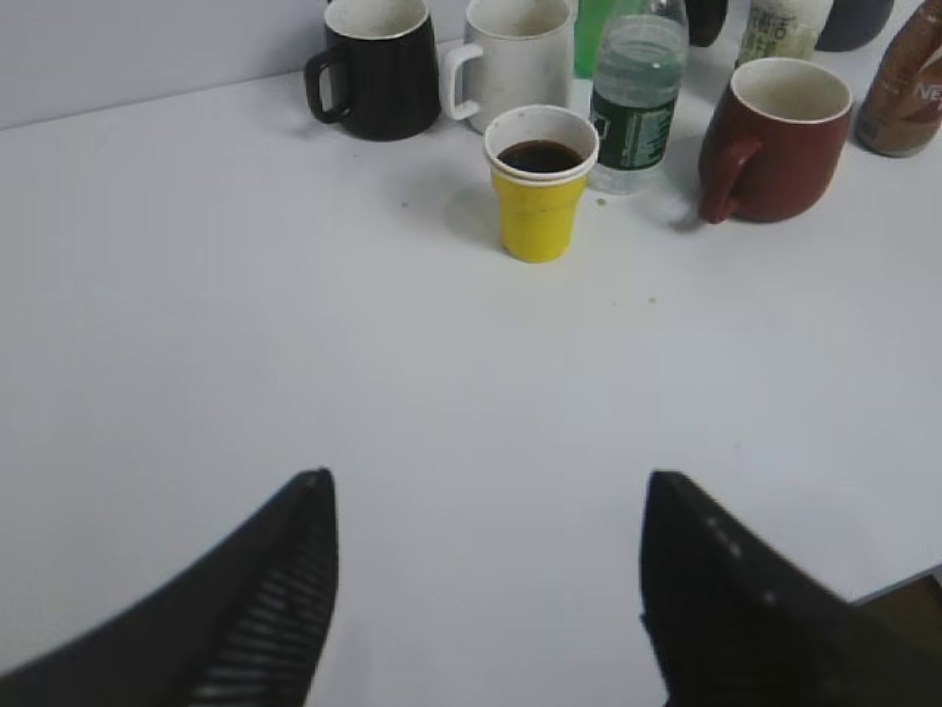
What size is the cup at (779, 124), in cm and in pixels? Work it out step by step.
Physical size ≈ 11.2 cm
Edges: (746, 218), (803, 60)
Apparent size = √((803 - 746)² + (218 - 60)²) = 168 px
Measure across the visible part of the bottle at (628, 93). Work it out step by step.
Physical size ≈ 5.5 cm
Edges: (593, 87), (674, 101)
Apparent size = √((674 - 593)² + (101 - 87)²) = 82 px
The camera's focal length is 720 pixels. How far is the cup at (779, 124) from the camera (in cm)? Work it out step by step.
Depth = focal length · physical size / apparent size = 720 · 11.2 / 168 = 48.0 cm
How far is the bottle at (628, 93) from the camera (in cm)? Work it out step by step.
Depth = focal length · physical size / apparent size = 720 · 5.5 / 82 = 48.3 cm
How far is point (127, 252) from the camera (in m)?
0.506
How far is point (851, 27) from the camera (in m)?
0.638
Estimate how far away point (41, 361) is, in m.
0.443
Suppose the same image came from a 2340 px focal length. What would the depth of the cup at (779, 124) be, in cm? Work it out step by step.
Depth = focal length · physical size / apparent size = 2340 · 11.2 / 168 = 156.0 cm
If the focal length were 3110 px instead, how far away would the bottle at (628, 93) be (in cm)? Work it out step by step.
Depth = focal length · physical size / apparent size = 3110 · 5.5 / 82 = 208.6 cm
